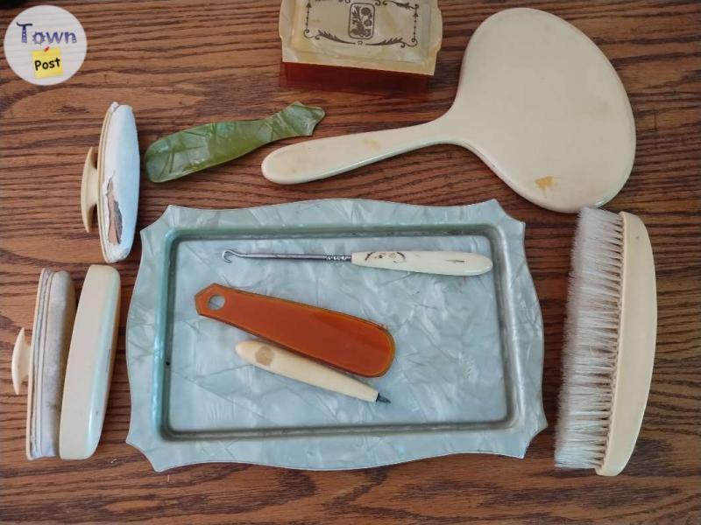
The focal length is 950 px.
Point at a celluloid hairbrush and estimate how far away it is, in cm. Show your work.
Location: (607, 342)
Endpoints: (597, 471), (618, 213)
Span in the image = √((618 − 597)² + (471 − 213)²) = 259 px
Real span ≈ 17.0 cm
Depth = focal length × real span / span in the image = 950 × 17.0 / 259 = 62.4 cm
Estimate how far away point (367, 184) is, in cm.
68.6
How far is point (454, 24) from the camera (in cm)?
71.9
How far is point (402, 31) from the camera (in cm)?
67.9
